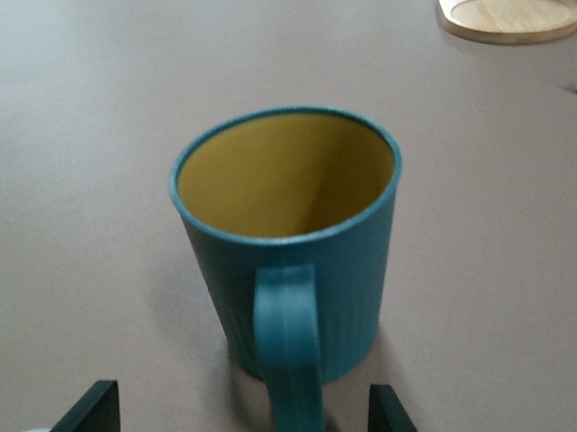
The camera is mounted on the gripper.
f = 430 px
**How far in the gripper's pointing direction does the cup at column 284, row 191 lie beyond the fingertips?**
around 5.4 cm

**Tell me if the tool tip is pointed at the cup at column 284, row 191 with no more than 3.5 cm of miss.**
no

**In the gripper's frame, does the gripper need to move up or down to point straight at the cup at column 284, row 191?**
up

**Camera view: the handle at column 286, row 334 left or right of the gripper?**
right

